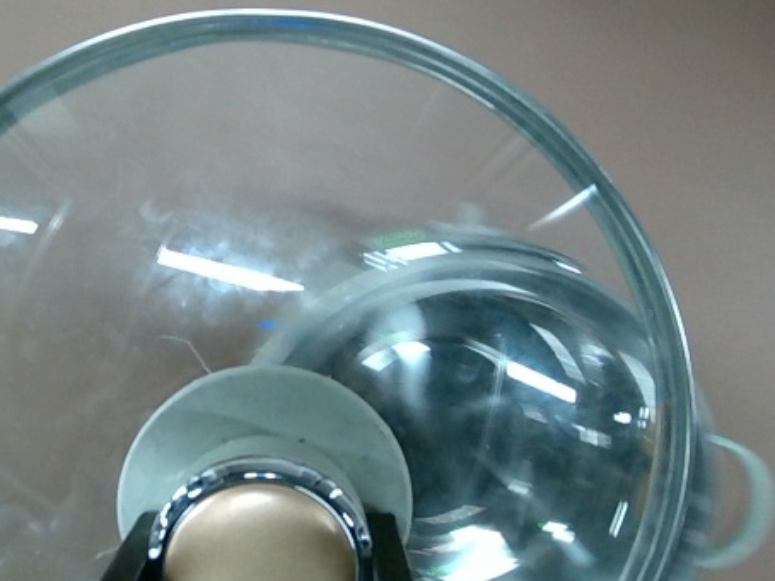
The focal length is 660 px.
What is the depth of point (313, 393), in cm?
15.8
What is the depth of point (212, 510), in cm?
13.2
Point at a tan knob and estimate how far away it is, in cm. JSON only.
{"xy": [258, 564], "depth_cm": 13.2}
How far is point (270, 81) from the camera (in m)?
0.372
